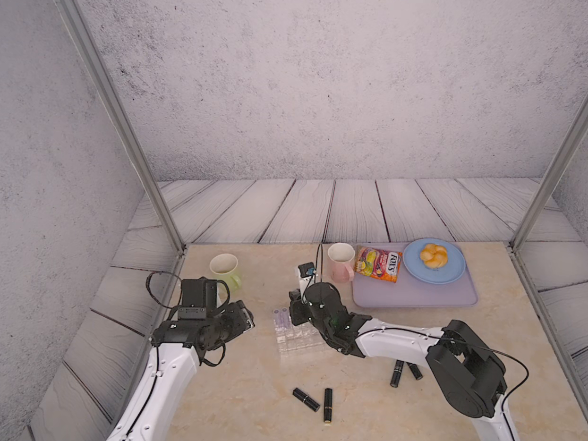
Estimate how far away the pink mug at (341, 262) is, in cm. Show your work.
Endpoints: (341, 242), (341, 283)
Actual size ≈ 12.5 cm
Apparent size = 283 - 242 = 41 px
Focal length ≈ 360 px
Distance from the camera = focal length * actual size / apparent size = 360 * 12.5 / 41 = 109.8 cm
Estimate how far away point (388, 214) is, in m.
1.17
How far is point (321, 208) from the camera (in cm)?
115.9
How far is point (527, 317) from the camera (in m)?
1.05
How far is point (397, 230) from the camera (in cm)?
123.0
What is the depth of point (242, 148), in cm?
100.5
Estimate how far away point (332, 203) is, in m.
1.15
